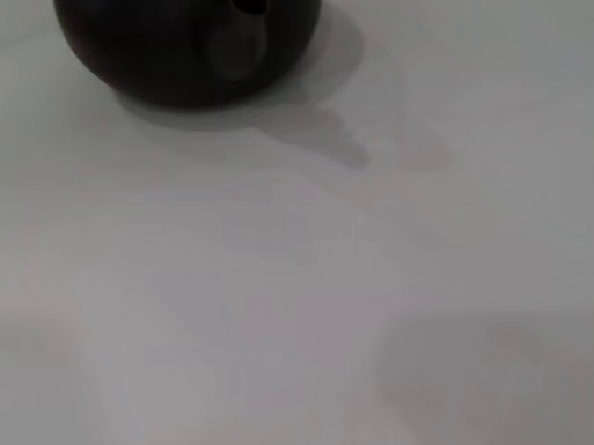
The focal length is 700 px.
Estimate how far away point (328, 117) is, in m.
0.37
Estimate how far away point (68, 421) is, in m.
0.26
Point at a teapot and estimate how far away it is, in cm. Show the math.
Position in the image: (185, 9)
Edges: (57, 16), (319, 16)
Apparent size = 319 - 57 = 262 px
Actual size ≈ 12.6 cm
Depth = focal length · actual size / apparent size = 700 · 12.6 / 262 = 33.7 cm
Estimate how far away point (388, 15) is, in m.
0.43
